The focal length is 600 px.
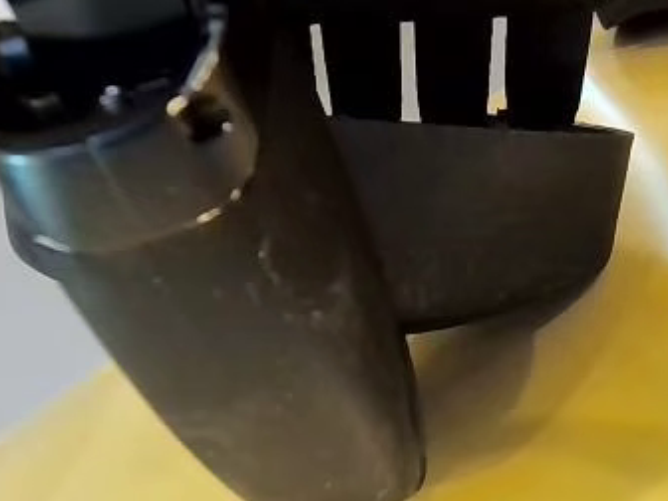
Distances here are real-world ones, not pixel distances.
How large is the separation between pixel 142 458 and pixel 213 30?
116 millimetres

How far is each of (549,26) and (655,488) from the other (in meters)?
0.08

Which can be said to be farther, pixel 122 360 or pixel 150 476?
pixel 150 476

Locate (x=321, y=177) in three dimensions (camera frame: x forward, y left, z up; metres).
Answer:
(0.071, 0.001, 0.009)

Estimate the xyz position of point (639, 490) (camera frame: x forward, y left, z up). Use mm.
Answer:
(83, -44, -35)

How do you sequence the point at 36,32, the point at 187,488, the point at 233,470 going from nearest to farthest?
the point at 36,32 → the point at 233,470 → the point at 187,488

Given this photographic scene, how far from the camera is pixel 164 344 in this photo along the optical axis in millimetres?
74

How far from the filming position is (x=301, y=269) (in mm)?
74

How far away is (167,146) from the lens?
6.0 centimetres

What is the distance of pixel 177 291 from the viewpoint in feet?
0.23

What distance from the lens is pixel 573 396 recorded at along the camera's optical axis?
9.7cm

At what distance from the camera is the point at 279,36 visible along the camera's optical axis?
6.5cm

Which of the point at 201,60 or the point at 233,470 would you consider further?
the point at 233,470

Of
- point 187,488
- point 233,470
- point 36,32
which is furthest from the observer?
point 187,488

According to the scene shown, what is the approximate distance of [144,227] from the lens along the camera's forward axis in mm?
63

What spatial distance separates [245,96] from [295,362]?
0.04 meters

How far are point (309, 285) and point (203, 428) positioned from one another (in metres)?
0.02

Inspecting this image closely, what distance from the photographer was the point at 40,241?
6.5 centimetres

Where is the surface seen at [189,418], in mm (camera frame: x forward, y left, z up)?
(80, 18, -21)

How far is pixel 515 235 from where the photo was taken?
0.10 metres

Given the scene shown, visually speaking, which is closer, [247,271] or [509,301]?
[247,271]
